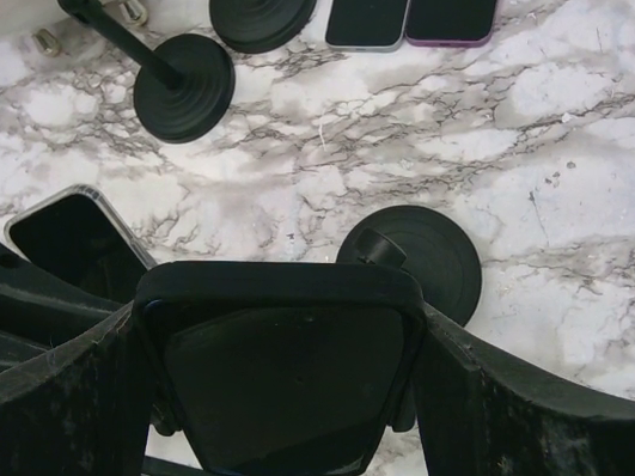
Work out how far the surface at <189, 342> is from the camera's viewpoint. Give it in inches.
4.6 in
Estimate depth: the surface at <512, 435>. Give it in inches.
2.8 in
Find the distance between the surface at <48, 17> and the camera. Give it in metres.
0.457 m
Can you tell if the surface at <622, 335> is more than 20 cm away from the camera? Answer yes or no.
yes
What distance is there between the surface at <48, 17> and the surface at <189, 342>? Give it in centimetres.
48.0 cm
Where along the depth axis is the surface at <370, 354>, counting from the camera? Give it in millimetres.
123 mm
